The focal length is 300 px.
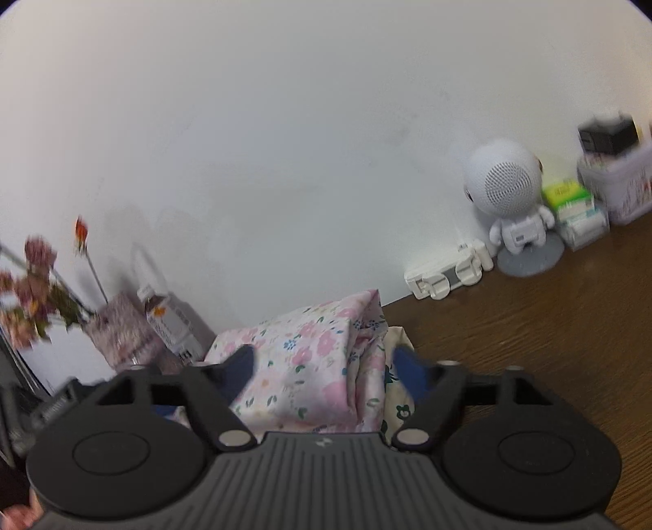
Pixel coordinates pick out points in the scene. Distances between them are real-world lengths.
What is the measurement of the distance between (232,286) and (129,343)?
0.255 meters

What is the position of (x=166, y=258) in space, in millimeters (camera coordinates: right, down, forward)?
(-276, -30, 476)

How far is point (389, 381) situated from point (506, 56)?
34.7 cm

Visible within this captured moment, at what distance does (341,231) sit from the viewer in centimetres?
37.8

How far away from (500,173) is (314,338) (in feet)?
0.704

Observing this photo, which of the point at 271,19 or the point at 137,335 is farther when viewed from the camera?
the point at 137,335

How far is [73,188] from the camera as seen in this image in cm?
45.5

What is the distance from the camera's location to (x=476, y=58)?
0.234 metres

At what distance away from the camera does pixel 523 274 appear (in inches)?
10.45

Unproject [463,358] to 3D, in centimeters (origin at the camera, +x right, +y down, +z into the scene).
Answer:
(11.8, 7.1, 23.6)

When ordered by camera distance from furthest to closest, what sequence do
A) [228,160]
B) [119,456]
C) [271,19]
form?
[228,160]
[271,19]
[119,456]

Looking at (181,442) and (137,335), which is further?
(137,335)

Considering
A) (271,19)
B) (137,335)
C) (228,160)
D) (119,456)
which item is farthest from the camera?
(137,335)

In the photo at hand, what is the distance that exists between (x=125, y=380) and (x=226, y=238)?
0.373 meters

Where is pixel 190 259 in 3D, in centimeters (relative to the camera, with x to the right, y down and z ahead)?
(-22.1, -2.7, 46.2)

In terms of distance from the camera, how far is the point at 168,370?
21.45 inches

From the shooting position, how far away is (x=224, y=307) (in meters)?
0.492

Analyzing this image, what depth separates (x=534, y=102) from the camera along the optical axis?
237 mm

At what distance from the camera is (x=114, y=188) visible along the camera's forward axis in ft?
1.415

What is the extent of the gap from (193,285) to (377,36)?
1.506 feet

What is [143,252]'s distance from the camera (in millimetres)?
484

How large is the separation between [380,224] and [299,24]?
0.264 meters
